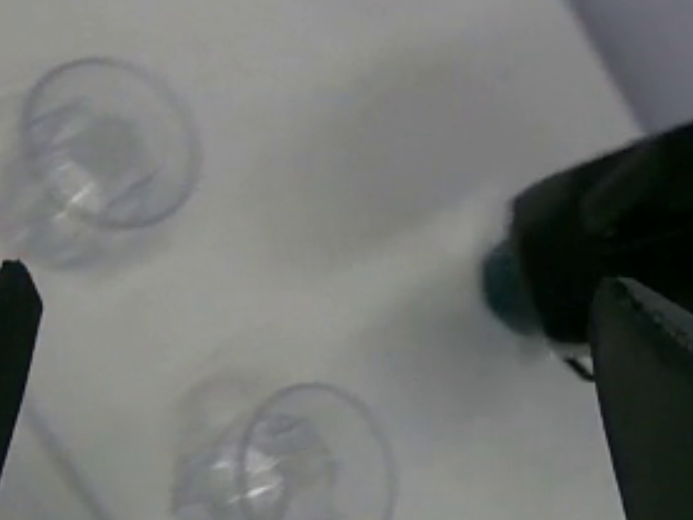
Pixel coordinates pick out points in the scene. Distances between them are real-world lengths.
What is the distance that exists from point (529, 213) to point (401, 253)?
0.265 m

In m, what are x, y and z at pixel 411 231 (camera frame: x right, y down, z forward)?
(0.043, -0.020, 0.650)

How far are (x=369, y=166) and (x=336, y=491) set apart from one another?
21.0 cm

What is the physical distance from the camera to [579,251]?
1.179ft

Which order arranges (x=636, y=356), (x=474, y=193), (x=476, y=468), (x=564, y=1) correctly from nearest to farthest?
(x=636, y=356) → (x=476, y=468) → (x=474, y=193) → (x=564, y=1)

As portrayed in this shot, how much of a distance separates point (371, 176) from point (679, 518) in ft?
1.762

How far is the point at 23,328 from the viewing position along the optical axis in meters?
0.148

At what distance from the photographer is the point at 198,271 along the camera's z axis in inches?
21.63

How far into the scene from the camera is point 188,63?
0.586 meters

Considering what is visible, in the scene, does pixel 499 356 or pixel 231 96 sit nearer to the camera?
pixel 231 96

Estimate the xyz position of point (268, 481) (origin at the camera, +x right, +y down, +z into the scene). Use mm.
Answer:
(-42, 118, 537)

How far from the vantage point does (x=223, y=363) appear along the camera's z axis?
541mm

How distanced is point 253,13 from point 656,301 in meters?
0.531

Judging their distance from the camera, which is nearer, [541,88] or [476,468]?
[476,468]

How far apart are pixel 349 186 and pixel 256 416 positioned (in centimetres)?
16.6

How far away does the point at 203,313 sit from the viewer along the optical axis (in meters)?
0.544

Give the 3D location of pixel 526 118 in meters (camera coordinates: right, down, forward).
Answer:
(0.140, -0.110, 0.754)

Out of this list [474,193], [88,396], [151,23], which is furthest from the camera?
[474,193]

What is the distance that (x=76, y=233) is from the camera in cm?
51.4

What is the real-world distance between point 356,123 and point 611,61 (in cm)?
34.2

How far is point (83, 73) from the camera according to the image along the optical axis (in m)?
0.543

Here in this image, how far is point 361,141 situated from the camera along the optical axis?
0.648 meters

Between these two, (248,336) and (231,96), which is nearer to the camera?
(248,336)
